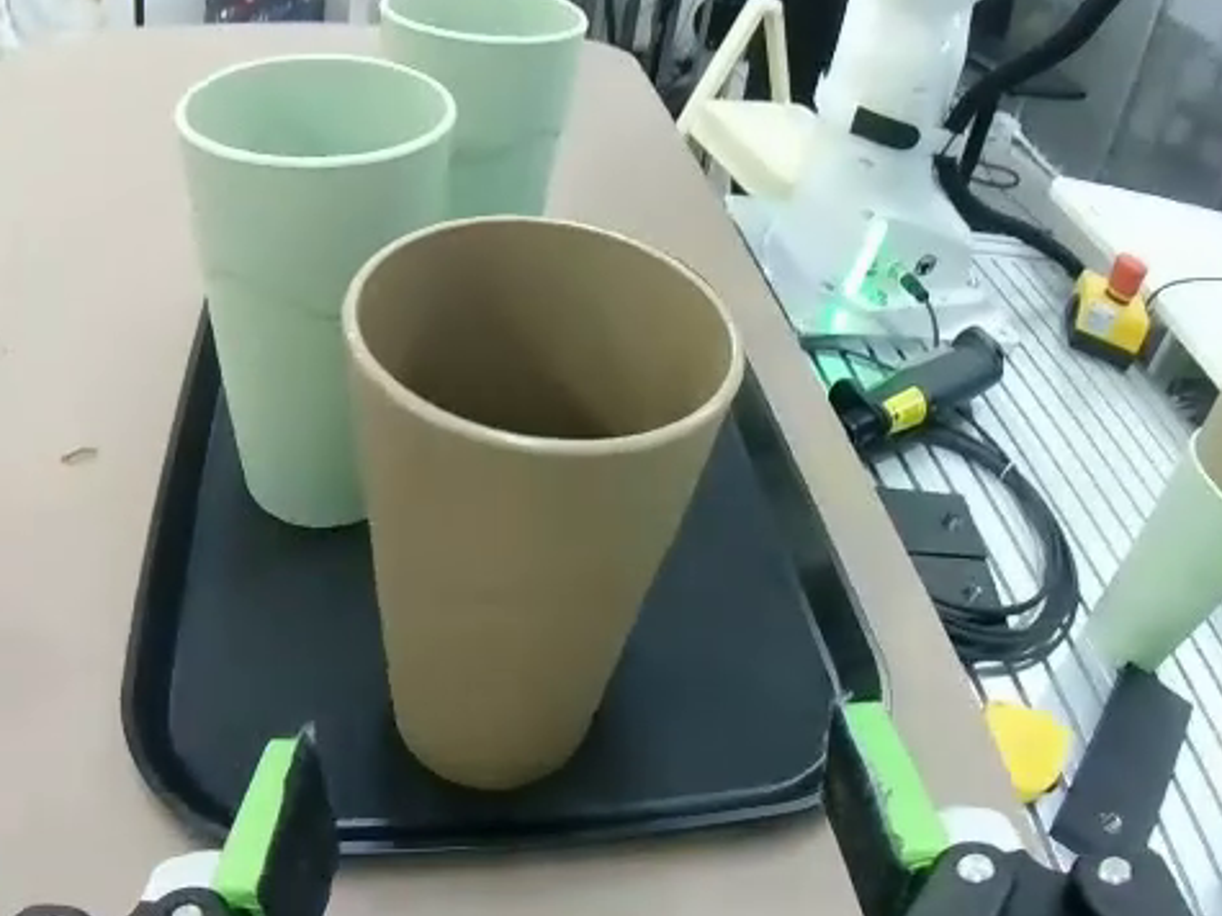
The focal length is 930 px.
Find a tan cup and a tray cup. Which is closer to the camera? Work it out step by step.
Tan cup: pixel (544, 371), depth: about 25.0 cm
Tray cup: pixel (276, 127), depth: about 29.8 cm
Comparison: 25.0 < 29.8
Closer to the camera: tan cup
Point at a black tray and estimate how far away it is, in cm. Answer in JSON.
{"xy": [253, 634], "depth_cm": 30.5}
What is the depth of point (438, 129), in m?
0.262
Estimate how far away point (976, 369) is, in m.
0.705
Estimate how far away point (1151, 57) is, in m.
2.748
